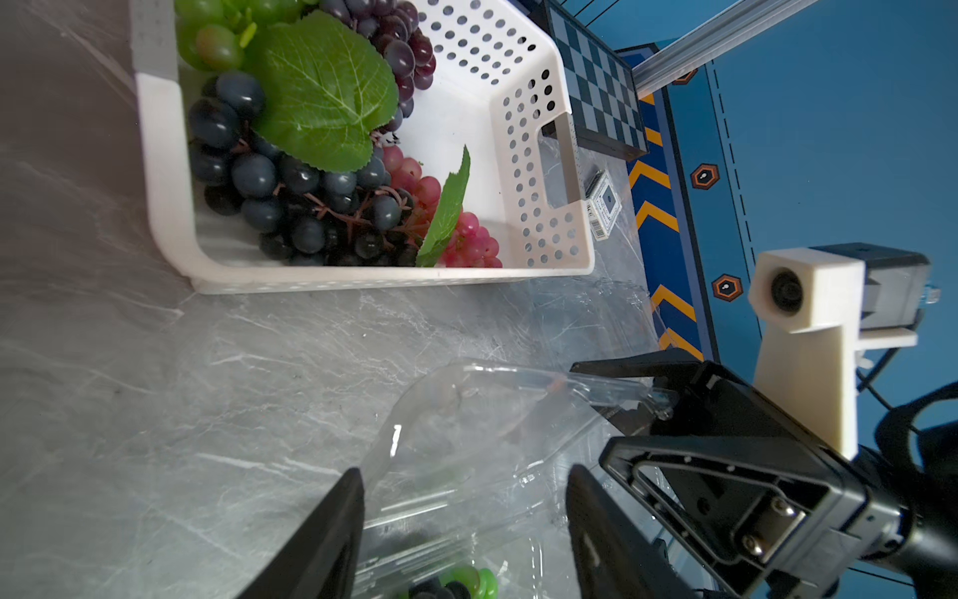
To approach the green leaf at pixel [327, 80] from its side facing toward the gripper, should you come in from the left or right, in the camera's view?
right
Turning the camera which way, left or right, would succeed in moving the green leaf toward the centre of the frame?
left
